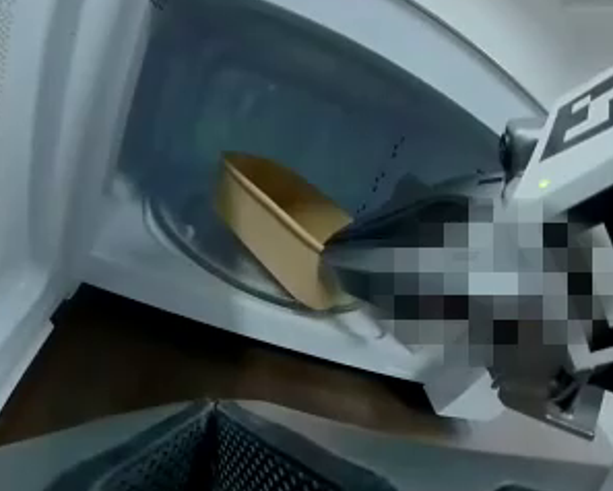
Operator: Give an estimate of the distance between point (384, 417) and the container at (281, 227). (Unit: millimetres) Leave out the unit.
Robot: 196
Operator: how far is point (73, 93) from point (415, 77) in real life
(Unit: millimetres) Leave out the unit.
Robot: 166
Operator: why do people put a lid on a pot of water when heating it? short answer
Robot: So it boils faster
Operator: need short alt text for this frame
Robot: Robot gripper at a tan container inside a white appliance
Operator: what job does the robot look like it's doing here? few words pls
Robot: Moving a tan container in or out of a white appliance
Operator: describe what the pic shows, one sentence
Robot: A robot gripper, partly pixelated, reaches to an open tan container on a round glassy surface inside a white appliance, with a dark mesh-like object at the bottom edge.
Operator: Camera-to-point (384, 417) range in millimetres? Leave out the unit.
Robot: 271
